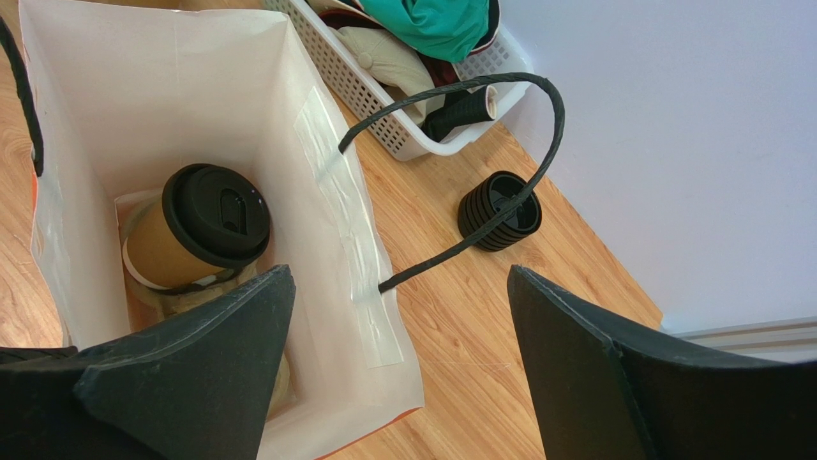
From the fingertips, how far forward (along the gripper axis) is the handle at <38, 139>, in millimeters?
30 mm in the pointing direction.
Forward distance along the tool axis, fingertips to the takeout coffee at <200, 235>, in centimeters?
10.3 cm.
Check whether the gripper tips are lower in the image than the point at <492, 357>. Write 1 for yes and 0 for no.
0.
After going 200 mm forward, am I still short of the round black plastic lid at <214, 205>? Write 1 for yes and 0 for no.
0
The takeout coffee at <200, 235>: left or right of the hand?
Left, no doubt.
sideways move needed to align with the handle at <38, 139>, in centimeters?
12.4 cm to the left to line up with the handle at <38, 139>.
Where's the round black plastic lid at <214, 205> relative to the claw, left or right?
My answer: left.
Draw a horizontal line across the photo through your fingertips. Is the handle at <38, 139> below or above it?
In the photo, the handle at <38, 139> is above the fingertips.
